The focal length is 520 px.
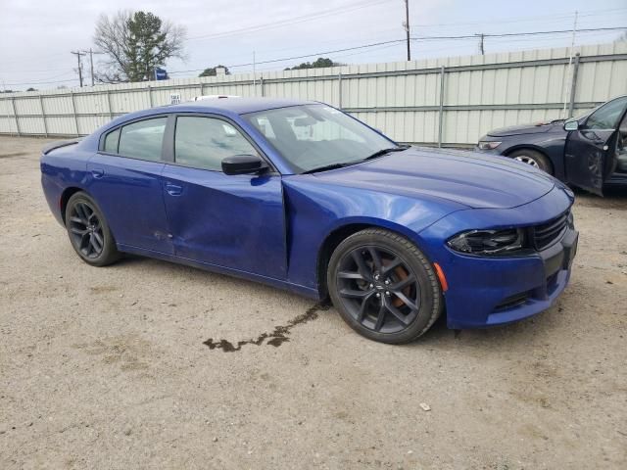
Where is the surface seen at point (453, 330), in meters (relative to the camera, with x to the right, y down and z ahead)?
(0.93, 0.63, 3.44)

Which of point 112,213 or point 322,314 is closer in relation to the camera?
point 322,314

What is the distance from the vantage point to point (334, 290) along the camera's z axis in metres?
3.47

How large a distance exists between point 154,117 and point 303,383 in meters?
2.74

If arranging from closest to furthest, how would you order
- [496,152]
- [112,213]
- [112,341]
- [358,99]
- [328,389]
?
[328,389]
[112,341]
[112,213]
[496,152]
[358,99]

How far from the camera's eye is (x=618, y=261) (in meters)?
4.62

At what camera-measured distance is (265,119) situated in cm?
400

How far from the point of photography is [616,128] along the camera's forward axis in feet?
21.3

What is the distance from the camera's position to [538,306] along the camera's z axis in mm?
3051

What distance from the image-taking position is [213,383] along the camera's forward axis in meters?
2.98

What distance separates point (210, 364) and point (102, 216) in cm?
234

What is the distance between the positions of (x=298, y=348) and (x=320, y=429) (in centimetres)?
85

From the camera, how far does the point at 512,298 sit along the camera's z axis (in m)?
2.99

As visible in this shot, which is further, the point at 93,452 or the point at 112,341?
the point at 112,341

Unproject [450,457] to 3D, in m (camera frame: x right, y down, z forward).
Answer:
(0.61, 0.99, 2.30)

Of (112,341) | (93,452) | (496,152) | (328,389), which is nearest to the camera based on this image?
(93,452)

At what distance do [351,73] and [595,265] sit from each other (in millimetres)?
11329

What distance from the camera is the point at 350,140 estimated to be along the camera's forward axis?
4262 millimetres

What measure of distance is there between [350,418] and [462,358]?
0.89 m

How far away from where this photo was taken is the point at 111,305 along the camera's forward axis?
4184 mm

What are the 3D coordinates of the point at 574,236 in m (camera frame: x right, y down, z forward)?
(1.76, 0.01, 3.49)

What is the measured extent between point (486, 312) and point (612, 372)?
2.46 feet

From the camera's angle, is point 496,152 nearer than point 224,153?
No
